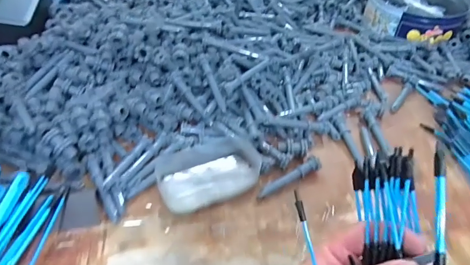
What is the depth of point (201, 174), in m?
0.43
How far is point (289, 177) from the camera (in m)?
0.44
